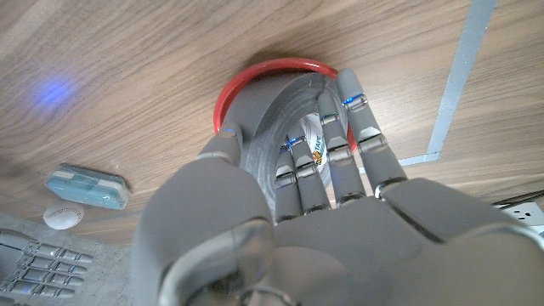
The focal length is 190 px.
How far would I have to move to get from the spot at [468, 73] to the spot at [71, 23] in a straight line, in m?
roughly 0.405 m
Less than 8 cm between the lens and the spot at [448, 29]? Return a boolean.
false
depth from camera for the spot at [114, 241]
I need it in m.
roughly 0.856 m
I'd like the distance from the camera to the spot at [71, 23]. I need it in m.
roughly 0.185 m
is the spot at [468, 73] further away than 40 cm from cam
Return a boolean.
false
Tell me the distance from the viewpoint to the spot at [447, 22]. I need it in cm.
roughly 16.6 cm
